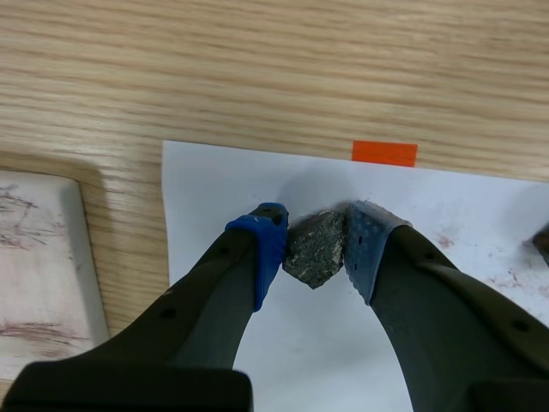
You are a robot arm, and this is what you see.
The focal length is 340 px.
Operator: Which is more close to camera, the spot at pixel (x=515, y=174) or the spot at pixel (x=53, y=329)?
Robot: The spot at pixel (x=515, y=174).
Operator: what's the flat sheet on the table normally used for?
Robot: writing or drawing on
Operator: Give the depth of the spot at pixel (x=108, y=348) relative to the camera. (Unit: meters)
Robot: Approx. 0.066 m.
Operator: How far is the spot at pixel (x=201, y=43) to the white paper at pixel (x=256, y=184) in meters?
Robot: Approx. 0.047 m.
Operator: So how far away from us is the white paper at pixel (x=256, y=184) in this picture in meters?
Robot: Approx. 0.116 m.
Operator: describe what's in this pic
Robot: A black gripper with blue-covered fingertips is holding a dark grey, rock-like lump over white paper on a wooden table, with a smudged white block at the left and an orange strip at the paper's top edge.
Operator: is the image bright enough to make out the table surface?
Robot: yes, wood grain is clearly visible
